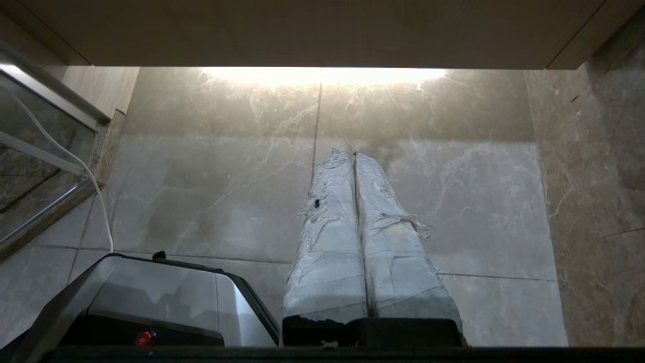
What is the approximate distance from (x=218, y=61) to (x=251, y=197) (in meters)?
0.316

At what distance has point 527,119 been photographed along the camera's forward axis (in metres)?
0.816

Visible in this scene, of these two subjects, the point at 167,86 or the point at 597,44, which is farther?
the point at 167,86

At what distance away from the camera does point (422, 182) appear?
0.774 metres

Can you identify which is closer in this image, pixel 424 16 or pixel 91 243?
pixel 424 16

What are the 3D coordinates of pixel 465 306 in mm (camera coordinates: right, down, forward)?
(306, 267, 686)

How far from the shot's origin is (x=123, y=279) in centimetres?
51.9

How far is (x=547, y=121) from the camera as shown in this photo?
75.0 cm

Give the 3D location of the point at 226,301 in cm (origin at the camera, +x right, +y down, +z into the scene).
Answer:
(-14.7, 18.3, 49.3)

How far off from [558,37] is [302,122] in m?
0.560

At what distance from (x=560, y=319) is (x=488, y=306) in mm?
145

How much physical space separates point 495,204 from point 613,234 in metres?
0.223

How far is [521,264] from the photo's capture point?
2.295ft

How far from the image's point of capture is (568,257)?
25.86 inches

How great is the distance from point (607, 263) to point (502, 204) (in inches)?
8.74

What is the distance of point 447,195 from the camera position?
2.492 feet

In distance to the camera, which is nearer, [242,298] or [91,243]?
[242,298]

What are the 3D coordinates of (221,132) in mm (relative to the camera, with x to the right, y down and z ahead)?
(-269, -130, 866)

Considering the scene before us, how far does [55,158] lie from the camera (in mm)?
727

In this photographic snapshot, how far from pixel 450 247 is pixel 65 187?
95.5 cm

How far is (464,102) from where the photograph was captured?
2.753 feet
